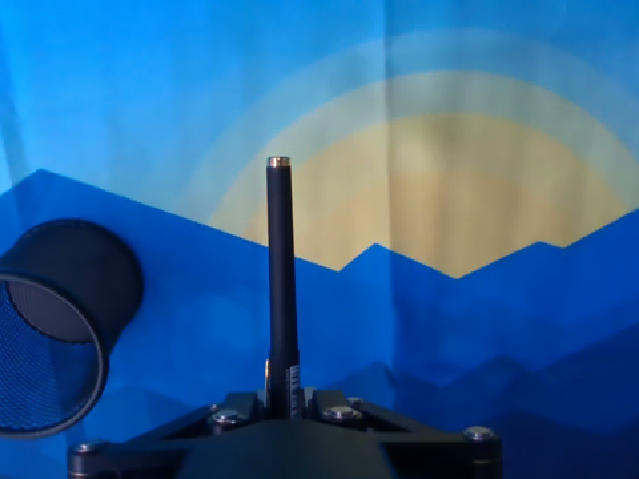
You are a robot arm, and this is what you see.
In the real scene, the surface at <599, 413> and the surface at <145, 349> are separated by 313 mm, point to point.
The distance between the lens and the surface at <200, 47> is 336 mm.
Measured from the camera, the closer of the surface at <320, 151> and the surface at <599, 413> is the surface at <320, 151>.
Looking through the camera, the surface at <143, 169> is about 353 mm away.
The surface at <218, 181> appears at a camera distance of 359 mm.
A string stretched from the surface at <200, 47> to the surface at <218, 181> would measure 77 mm.
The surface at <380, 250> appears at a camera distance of 380 mm.
